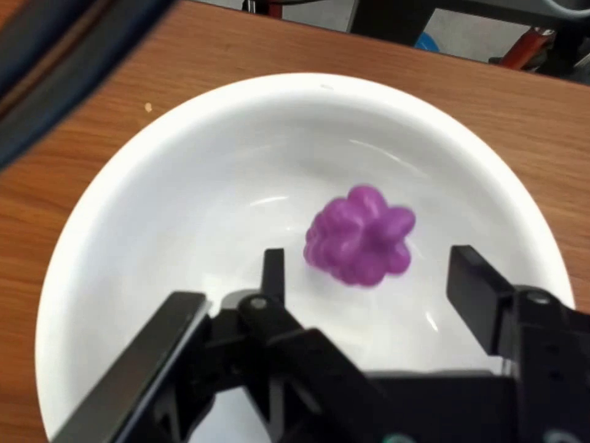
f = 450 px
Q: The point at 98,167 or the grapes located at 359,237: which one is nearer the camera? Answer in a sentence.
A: For the point at 98,167 versus the grapes located at 359,237, closer to the camera is the grapes located at 359,237.
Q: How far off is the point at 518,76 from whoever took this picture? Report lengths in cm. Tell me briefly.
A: The point at 518,76 sits 27.4 cm from the camera.
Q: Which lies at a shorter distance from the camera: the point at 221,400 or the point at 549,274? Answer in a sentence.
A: Of the point at 221,400 and the point at 549,274, the shallower in depth is the point at 549,274.
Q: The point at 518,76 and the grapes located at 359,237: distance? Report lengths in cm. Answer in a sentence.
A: The real-world distance between the point at 518,76 and the grapes located at 359,237 is approximately 16.3 cm.
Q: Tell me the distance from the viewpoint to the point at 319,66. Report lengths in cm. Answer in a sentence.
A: The point at 319,66 appears at a camera distance of 27.1 cm.
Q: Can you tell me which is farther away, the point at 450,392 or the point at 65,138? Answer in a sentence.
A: As for the point at 450,392 and the point at 65,138, the farther away is the point at 65,138.
